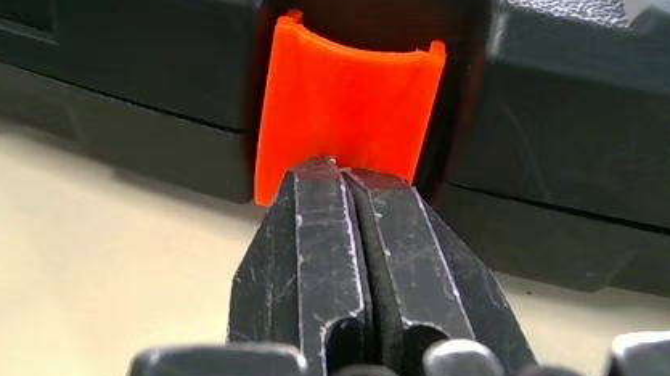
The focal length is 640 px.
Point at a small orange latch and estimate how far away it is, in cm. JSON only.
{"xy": [355, 106], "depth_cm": 10.2}
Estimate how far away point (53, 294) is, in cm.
11.6
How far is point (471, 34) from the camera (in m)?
0.100
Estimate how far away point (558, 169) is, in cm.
10.3
